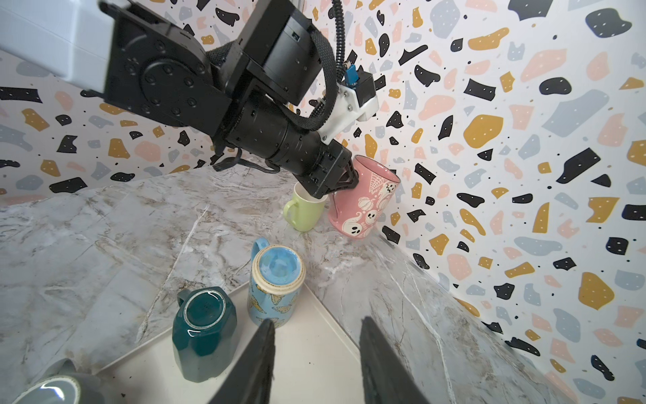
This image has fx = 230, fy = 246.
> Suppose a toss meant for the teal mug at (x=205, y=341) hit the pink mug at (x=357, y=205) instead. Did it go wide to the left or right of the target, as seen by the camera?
right
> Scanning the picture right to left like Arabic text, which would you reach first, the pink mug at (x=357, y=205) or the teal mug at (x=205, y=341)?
the pink mug
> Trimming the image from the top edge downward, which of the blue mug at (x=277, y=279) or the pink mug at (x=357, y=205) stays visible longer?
the blue mug
